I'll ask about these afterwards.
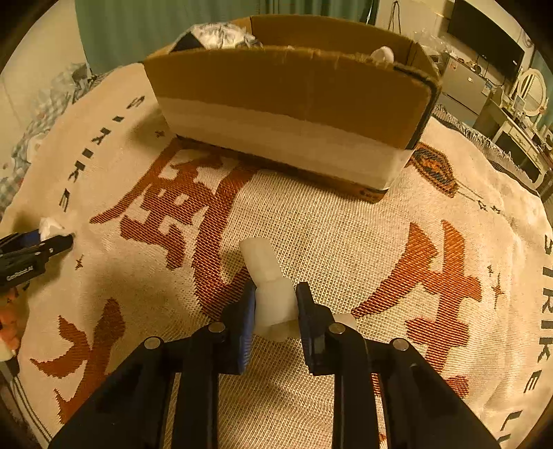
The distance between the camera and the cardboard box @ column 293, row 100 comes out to 4.0 inches.
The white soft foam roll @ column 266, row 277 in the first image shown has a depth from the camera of 4.8 inches.
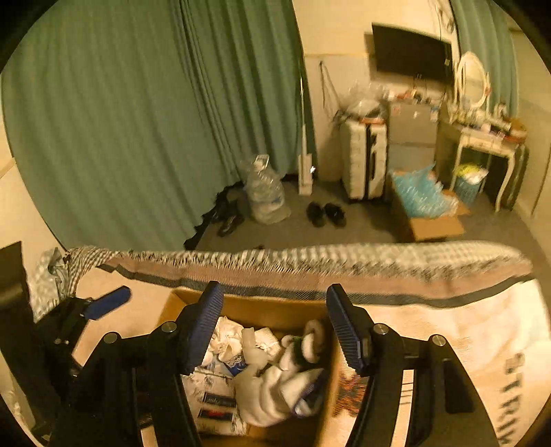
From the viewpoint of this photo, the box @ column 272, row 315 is 9.2 inches away.
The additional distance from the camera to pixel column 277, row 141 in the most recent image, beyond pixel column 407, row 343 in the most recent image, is 67.3 inches.
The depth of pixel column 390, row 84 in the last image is 46.1 inches.
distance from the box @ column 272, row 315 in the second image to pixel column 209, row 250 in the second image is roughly 51.7 inches
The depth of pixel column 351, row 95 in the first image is 3.4 inches.
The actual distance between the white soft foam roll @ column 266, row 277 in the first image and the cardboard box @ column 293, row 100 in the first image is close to 4.0 inches.
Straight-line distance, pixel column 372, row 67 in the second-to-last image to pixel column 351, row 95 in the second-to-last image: 0.8 inches.
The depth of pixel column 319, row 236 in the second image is 53.8 inches.
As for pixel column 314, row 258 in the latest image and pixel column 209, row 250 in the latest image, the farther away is pixel column 209, row 250 in the latest image.
